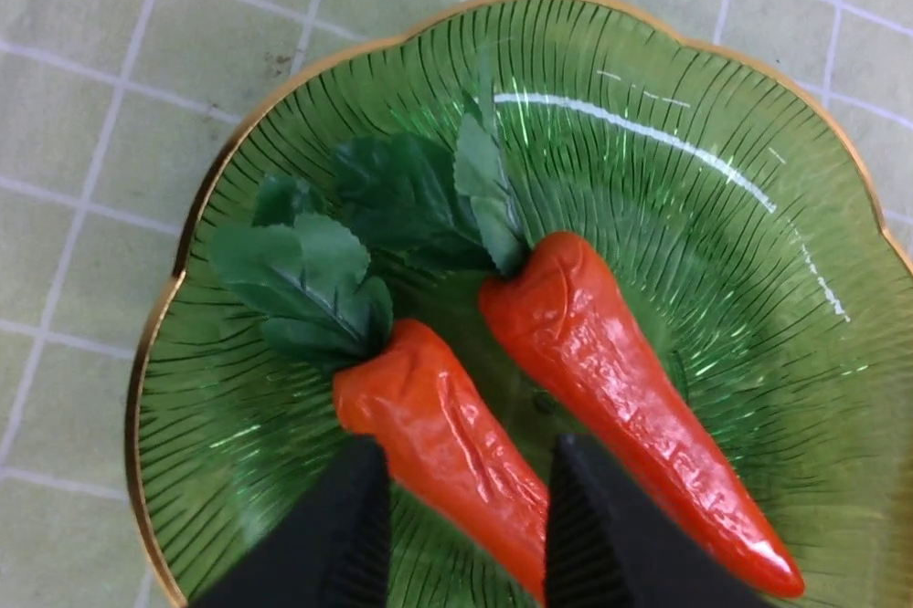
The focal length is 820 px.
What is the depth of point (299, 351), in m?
0.24
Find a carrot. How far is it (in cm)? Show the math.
Position in the image: (409, 403)
Endpoints: (425, 502), (500, 426)
Apparent size = √((500 - 425)² + (502 - 426)²) = 107 px
Actual size ≈ 3.0 cm
Distance from the camera = focal length · actual size / apparent size = 820 · 3.0 / 107 = 23.0 cm
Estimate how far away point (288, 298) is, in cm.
22.5
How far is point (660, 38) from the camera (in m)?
0.26
